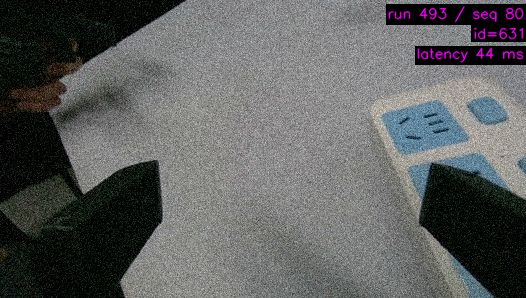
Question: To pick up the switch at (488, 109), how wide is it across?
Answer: 17 mm

